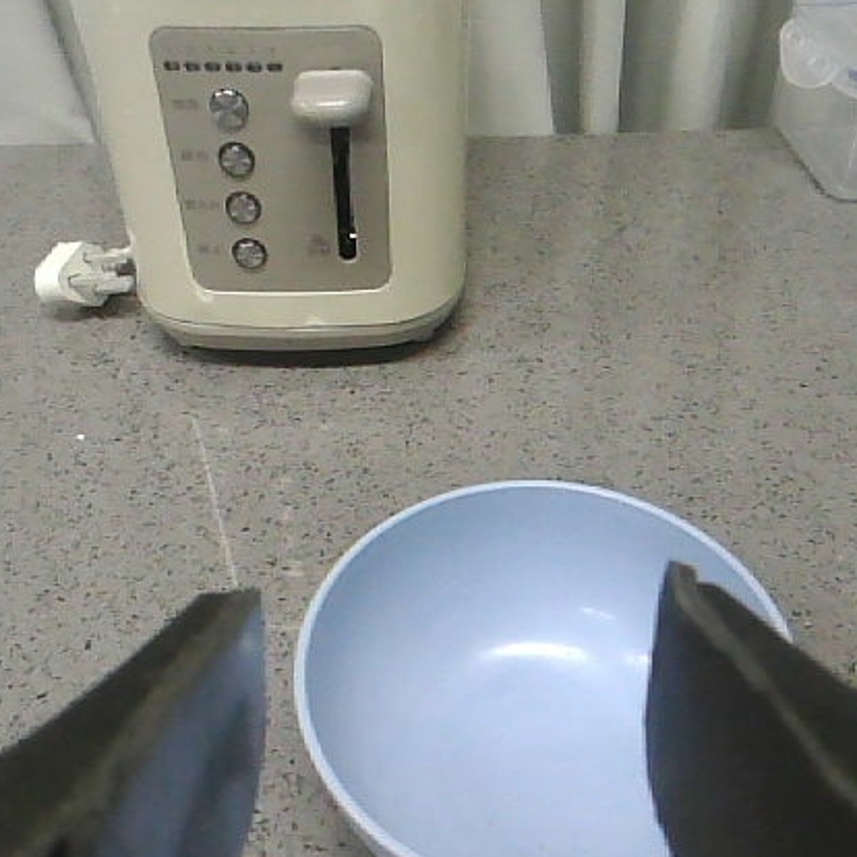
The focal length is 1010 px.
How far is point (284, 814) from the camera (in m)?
0.298
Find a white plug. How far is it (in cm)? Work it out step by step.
Location: (81, 274)
Edges: (83, 243), (83, 305)
Span in pixels = 305 - 243 = 62 px
Real span ≈ 2.9 cm
Depth = focal length * real span / span in pixels = 1010 * 2.9 / 62 = 47.2 cm
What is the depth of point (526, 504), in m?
0.323
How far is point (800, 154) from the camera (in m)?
0.624
